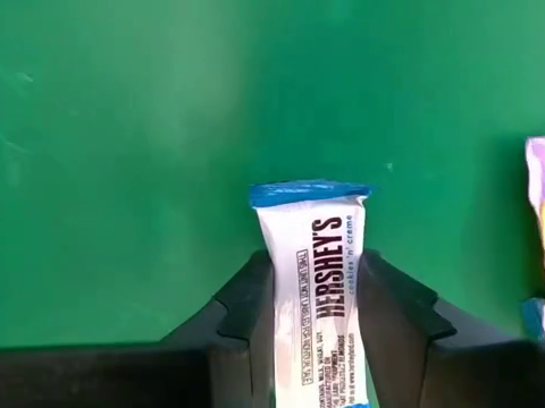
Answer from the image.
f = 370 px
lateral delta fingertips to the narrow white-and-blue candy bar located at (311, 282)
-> 0.3 cm to the left
